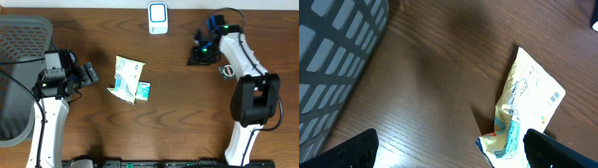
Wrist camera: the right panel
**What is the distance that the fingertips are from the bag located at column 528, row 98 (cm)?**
19.4

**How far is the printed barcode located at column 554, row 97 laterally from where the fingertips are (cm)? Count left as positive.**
-18.5

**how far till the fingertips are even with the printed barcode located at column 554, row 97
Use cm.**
15.6

